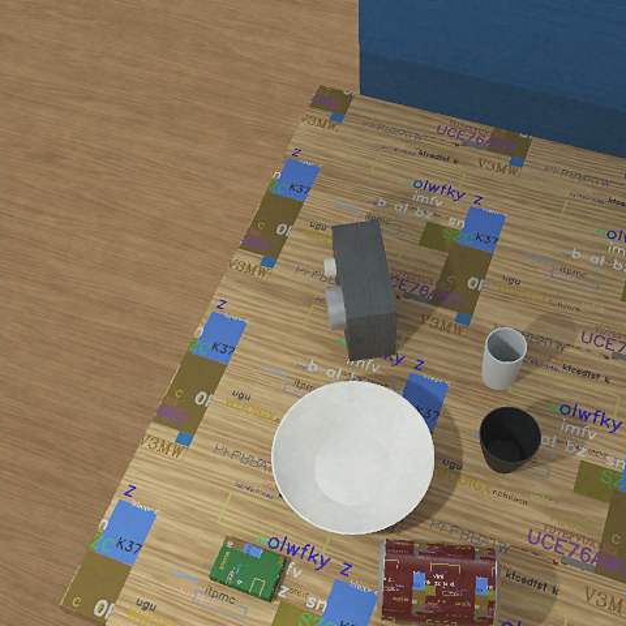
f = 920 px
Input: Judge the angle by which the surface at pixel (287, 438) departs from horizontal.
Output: 46 degrees
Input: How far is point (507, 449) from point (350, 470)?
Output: 16.6 centimetres
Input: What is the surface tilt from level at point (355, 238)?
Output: 0 degrees
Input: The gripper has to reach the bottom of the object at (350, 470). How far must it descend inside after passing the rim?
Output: 3.9 centimetres
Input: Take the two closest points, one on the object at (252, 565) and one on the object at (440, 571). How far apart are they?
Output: 9.2 centimetres
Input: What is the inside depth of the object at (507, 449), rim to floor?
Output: 5.7 centimetres
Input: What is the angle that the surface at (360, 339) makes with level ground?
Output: 90 degrees
